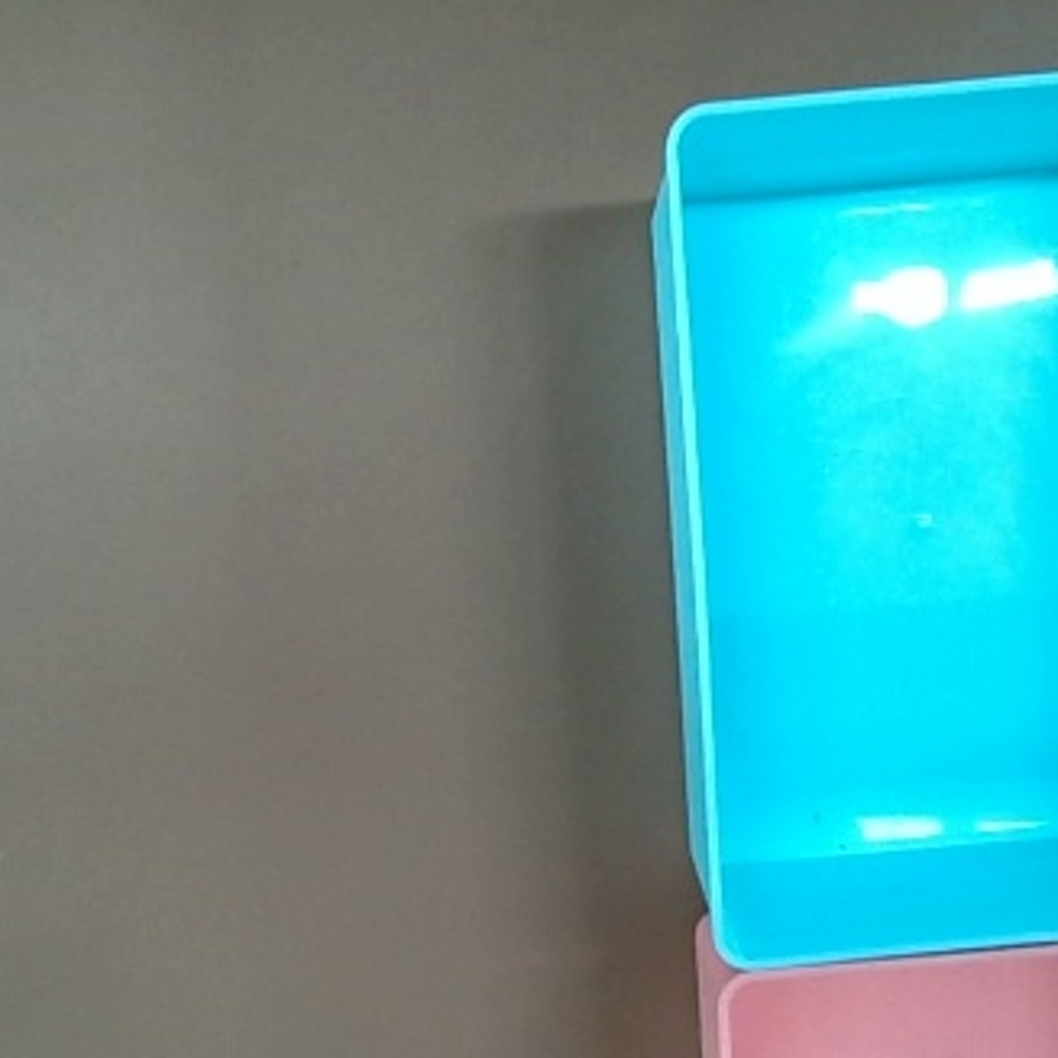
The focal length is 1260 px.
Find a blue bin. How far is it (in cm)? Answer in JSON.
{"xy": [1001, 338], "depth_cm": 54.8}
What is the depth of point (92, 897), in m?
0.583
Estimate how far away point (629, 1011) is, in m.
0.590
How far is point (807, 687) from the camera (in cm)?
57.2
